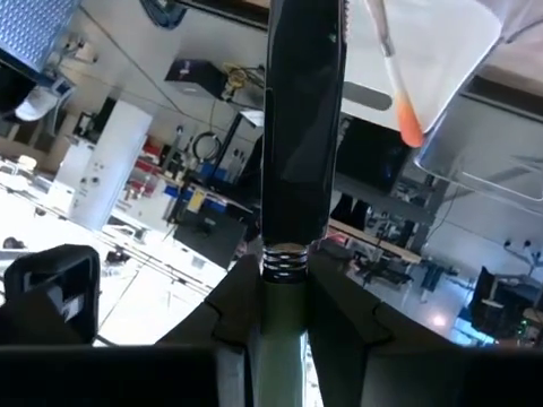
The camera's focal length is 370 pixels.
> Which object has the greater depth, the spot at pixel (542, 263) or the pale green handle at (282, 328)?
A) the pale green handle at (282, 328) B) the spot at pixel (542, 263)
B
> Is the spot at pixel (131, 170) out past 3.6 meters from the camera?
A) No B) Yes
B
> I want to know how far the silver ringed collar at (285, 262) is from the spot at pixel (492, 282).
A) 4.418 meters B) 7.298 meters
A
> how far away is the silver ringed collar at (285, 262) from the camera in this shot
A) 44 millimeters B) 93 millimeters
B
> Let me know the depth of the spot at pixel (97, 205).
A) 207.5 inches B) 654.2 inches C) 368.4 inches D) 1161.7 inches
A
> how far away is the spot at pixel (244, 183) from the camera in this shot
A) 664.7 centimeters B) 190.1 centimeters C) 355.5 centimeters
C
